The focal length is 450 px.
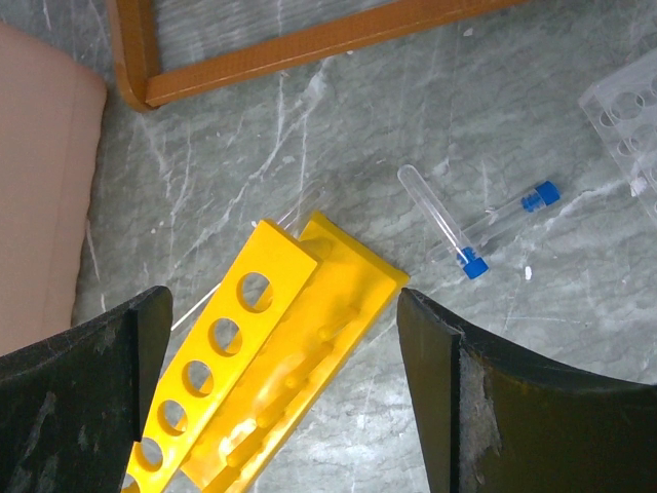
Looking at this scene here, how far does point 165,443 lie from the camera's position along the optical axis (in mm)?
258

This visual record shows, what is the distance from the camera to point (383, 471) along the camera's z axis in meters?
0.31

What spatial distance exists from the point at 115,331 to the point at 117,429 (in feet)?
0.08

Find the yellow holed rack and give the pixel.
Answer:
[268,349]

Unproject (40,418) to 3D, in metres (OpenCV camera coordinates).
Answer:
(-0.049, 0.029, 0.073)

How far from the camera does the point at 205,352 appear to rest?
246mm

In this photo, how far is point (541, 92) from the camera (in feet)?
0.89

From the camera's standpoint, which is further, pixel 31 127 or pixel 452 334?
pixel 31 127

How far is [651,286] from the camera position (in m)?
0.26

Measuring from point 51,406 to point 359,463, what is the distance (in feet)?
0.93

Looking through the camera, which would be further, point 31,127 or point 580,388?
point 31,127

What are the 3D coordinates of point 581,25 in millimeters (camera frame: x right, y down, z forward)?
(145, -128, 264)

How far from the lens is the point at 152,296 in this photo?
0.429 ft

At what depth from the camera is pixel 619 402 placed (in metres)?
0.05

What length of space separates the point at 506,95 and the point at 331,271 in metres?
0.15

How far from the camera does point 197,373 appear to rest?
291 mm

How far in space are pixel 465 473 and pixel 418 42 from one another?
10.59 inches

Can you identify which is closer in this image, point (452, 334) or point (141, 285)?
point (452, 334)
